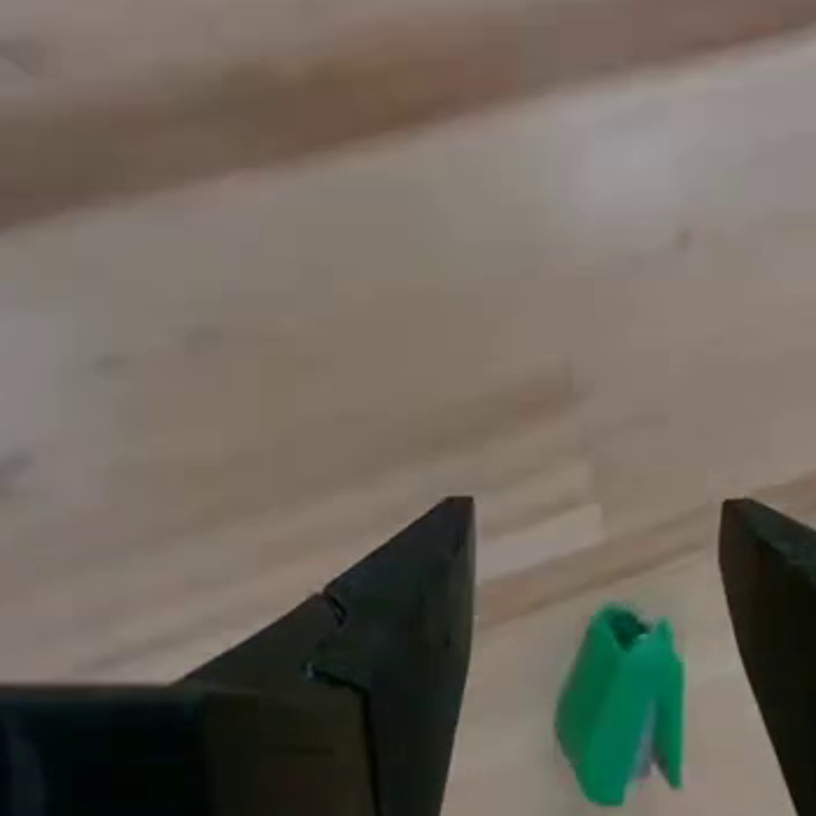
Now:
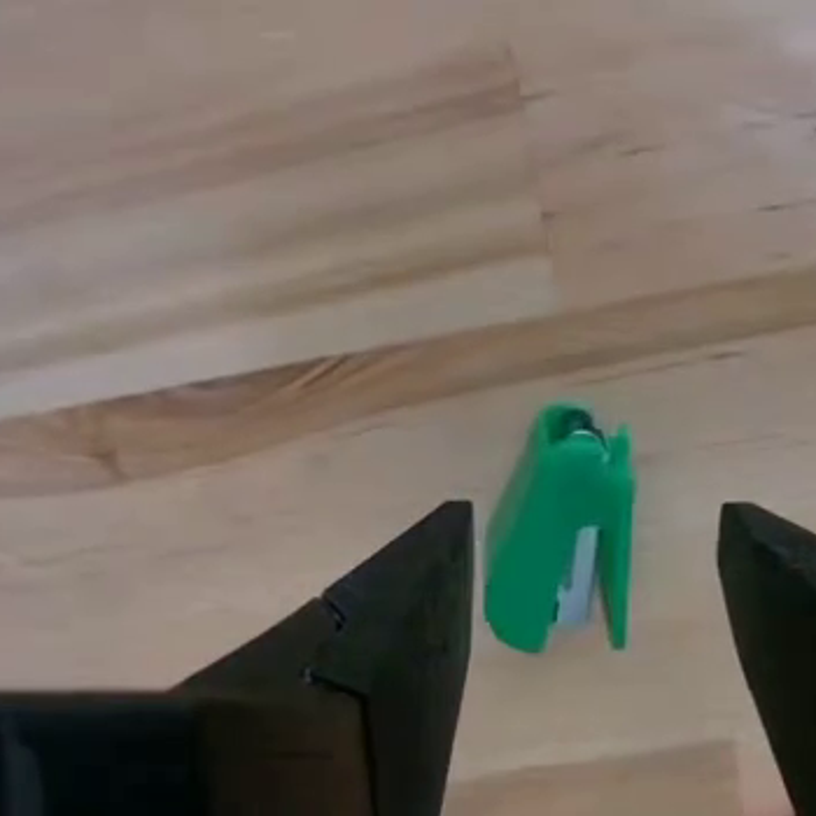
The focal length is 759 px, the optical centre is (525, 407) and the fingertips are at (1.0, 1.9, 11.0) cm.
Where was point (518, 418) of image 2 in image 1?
[580, 620]
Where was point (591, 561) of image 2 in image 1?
[652, 724]
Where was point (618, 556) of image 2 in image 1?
[673, 718]
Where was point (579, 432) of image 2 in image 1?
[640, 634]
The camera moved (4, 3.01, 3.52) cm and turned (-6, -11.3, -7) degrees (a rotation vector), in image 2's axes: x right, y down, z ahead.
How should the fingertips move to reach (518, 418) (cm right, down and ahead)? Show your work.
In image 1: (580, 620)
Lens distortion: small
With the camera's turn undone = (580, 620) rotated by (6, 11.3, 7) degrees = (709, 556)
Disparity in x = 709 - 518 = 191 px
Pixels from centre = 709 - 525 = 184 px
Depth = (focal length * move right - pixels from centre * move ahead) / disparity = (759 * 4 - 184 * 3.52) / 191 = (3036 - 647.68) / 191 = 2388.32 / 191 = 12.5 cm
Right of the camera = (x - centre x) * depth / focal length = (518 - 525) * 12.5 / 759 = -0.1 cm
Down from the camera = (y - centre y) * depth / focal length = (418 - 407) * 12.5 / 759 = 0.2 cm
Offset = (right, down, depth) - fingertips = (-0.1, 0.2, 12.5) - (1.0, 1.9, 11.0) = (-1.1, -1.7, 1.5) cm
Between the fingers? no
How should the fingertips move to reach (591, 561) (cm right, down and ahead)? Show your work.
In image 1: (652, 724)
Lens distortion: small
With the camera's turn undone = (652, 724) rotated by (6, 11.3, 7) degrees = (768, 669)
Disparity in x = 768 - 591 = 177 px
Pixels from centre = 768 - 525 = 243 px
Depth = (focal length * move right - pixels from centre * move ahead) / disparity = (759 * 4 - 243 * 3.52) / 177 = (3036 - 855.36) / 177 = 2180.64 / 177 = 12.3 cm
Right of the camera = (x - centre x) * depth / focal length = (591 - 525) * 12.3 / 759 = 1.1 cm
Down from the camera = (y - centre y) * depth / focal length = (561 - 407) * 12.3 / 759 = 2.5 cm
Offset = (right, down, depth) - fingertips = (1.1, 2.5, 12.3) - (1.0, 1.9, 11.0) = (0.1, 0.6, 1.3) cm
Between the fingers? maybe
